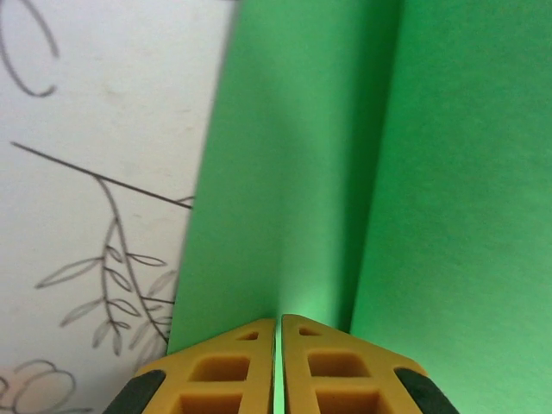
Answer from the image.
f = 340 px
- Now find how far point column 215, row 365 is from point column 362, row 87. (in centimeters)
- Around 6.6 centimeters.
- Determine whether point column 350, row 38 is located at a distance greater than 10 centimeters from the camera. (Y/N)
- N.
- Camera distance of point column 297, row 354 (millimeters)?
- Around 69 millimeters.
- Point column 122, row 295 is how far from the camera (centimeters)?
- Around 5.9 centimeters.
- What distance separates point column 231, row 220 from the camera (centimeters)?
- Around 6.6 centimeters.
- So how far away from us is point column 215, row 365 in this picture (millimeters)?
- Around 72 millimeters.
